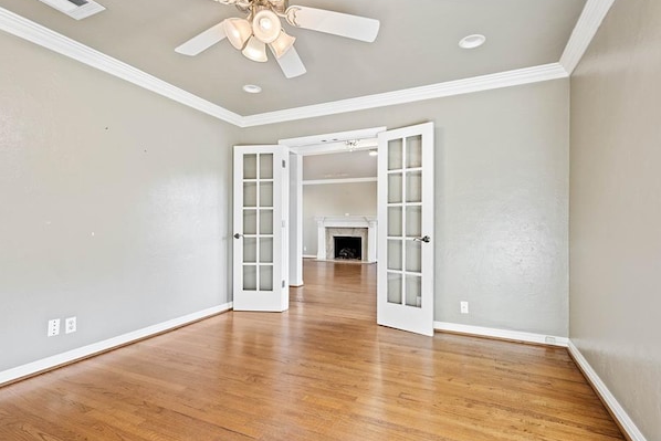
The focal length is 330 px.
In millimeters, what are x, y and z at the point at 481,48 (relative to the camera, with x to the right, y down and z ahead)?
(1215, -1388, 2621)

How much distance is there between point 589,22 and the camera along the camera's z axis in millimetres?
2195

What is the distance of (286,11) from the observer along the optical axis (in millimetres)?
1744

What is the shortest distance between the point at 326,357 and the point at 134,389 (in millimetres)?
1394

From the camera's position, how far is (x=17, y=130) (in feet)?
7.66

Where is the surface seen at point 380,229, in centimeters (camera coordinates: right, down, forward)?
(56, 10, 363)

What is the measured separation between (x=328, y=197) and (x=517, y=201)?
23.0 feet

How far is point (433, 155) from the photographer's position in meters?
3.35

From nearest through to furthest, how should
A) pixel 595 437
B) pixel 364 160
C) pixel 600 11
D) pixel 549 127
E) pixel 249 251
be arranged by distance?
1. pixel 595 437
2. pixel 600 11
3. pixel 549 127
4. pixel 249 251
5. pixel 364 160

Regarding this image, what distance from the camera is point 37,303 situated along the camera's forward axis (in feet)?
8.00

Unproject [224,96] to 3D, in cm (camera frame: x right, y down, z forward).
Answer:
(-118, -139, 369)

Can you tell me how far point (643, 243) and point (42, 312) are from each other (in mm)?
3805

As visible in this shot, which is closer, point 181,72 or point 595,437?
point 595,437

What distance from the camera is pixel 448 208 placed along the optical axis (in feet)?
11.0

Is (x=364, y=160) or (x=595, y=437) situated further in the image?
(x=364, y=160)

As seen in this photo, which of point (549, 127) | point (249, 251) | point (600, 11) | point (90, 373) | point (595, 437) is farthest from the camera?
point (249, 251)

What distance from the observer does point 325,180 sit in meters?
9.77

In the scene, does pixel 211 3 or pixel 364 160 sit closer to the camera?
pixel 211 3

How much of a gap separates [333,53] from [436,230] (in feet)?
6.44

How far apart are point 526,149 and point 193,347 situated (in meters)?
3.56

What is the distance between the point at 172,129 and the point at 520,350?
13.1 ft

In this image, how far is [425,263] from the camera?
3.29 m

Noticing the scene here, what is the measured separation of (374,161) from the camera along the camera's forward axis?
795cm
